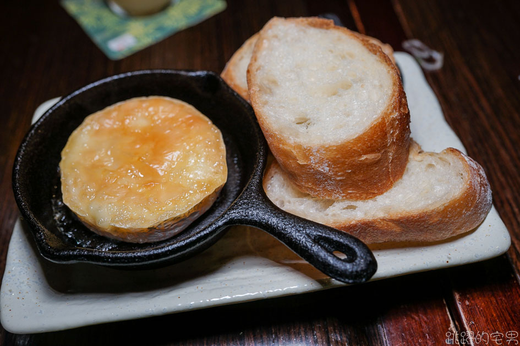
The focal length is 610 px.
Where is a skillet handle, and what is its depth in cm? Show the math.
Location: (311, 240)
Endpoints: (235, 206), (375, 272)
Span in pixels = √((375 − 235)² + (272 − 206)²) = 155 px
Real span ≈ 7.0 cm
Depth = focal length × real span / span in pixels = 610 × 7.0 / 155 = 27.5 cm
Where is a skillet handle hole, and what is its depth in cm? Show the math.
Location: (337, 247)
Endpoints: (316, 236), (356, 258)
Span in pixels = √((356 − 316)² + (258 − 236)²) = 46 px
Real span ≈ 2.1 cm
Depth = focal length × real span / span in pixels = 610 × 2.1 / 46 = 27.8 cm
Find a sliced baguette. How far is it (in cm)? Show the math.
Location: (404, 205)
Endpoints: (275, 204), (490, 195)
Span in pixels = √((490 − 275)² + (204 − 195)²) = 215 px
Real span ≈ 11.0 cm
Depth = focal length × real span / span in pixels = 610 × 11.0 / 215 = 31.2 cm
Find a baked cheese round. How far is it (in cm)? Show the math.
Location: (143, 168)
Endpoints: (63, 191), (224, 147)
Span in pixels = √((224 − 63)² + (191 − 147)²) = 167 px
Real span ≈ 8.8 cm
Depth = focal length × real span / span in pixels = 610 × 8.8 / 167 = 32.1 cm
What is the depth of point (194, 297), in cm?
30.0
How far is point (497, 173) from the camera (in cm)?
38.2
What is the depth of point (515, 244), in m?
0.347
